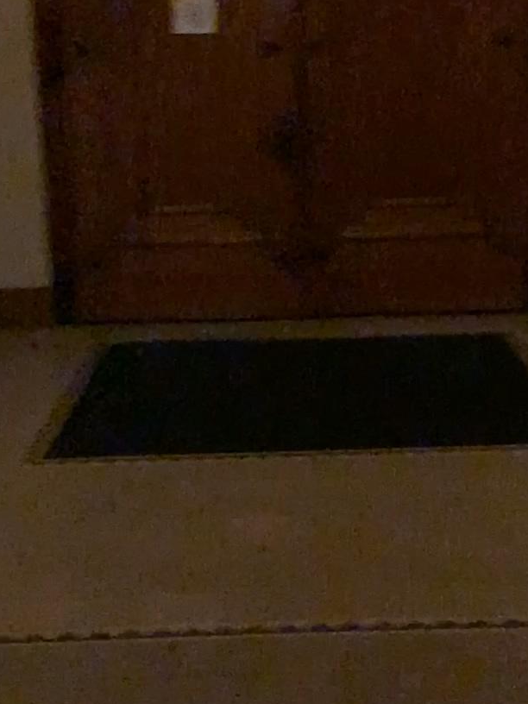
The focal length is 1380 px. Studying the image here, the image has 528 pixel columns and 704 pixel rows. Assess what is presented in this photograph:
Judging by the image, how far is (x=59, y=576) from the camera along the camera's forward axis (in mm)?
3823

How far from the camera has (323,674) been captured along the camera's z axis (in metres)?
3.18

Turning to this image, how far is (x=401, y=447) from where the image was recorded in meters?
4.92

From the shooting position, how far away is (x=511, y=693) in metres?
3.05

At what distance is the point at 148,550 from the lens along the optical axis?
400cm

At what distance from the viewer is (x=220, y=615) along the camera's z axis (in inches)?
139
